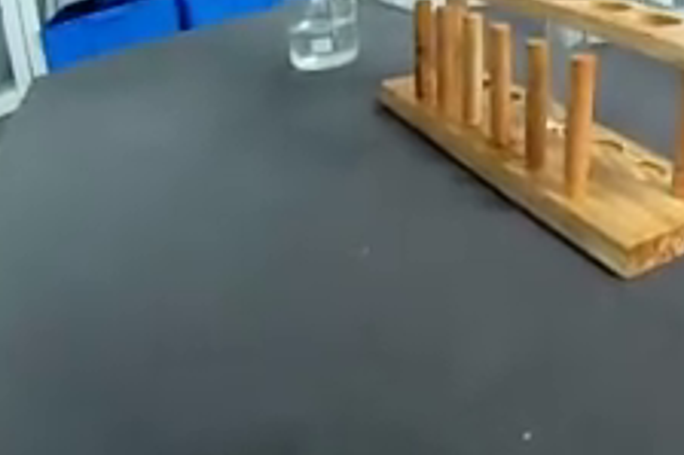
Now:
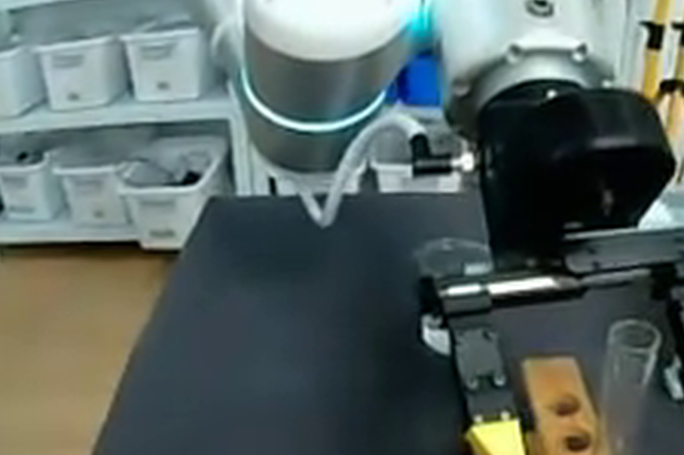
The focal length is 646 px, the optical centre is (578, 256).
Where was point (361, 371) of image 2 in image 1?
[238, 96]
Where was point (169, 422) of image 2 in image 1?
[37, 191]
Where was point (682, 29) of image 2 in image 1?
out of view
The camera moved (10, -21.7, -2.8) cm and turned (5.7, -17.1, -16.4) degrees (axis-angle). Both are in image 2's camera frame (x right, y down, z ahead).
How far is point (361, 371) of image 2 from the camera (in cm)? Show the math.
In image 1: (238, 96)
Lens distortion: too large to triangulate
Depth by eye ≈ 51.2 cm
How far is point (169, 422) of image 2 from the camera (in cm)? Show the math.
In image 1: (37, 191)
Lens distortion: too large to triangulate
Depth by eye ≈ 41.7 cm
